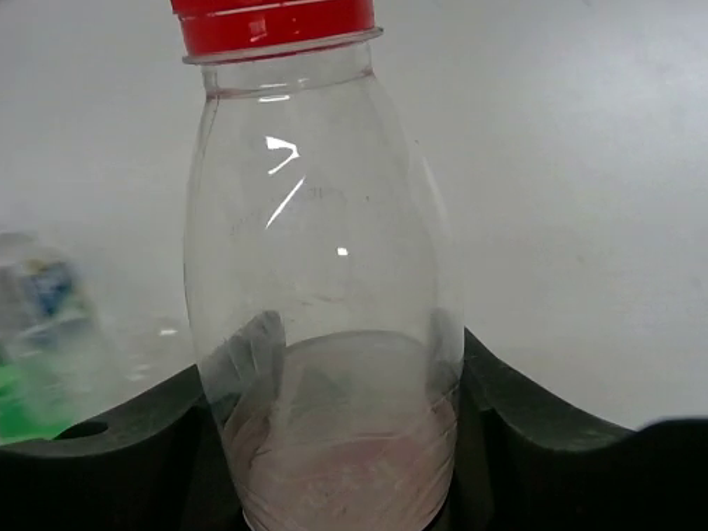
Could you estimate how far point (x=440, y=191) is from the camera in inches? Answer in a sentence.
The camera is separated from point (x=440, y=191) by 13.5 inches.

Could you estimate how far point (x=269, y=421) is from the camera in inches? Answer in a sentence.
The camera is separated from point (x=269, y=421) by 3.9 inches.

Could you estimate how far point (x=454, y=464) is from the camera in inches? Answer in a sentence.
The camera is separated from point (x=454, y=464) by 4.3 inches.

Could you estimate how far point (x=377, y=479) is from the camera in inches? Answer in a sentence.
The camera is separated from point (x=377, y=479) by 3.9 inches.

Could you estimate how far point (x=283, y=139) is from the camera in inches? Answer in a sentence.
The camera is separated from point (x=283, y=139) by 3.5 inches.

